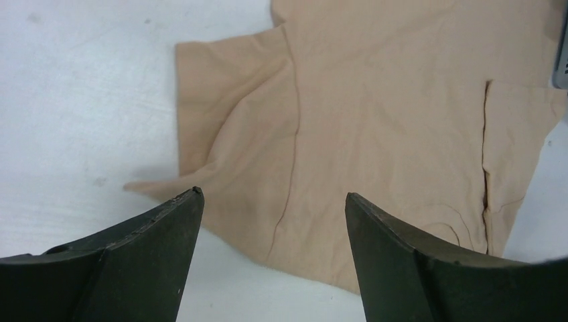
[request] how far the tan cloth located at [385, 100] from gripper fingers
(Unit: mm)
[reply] 238mm
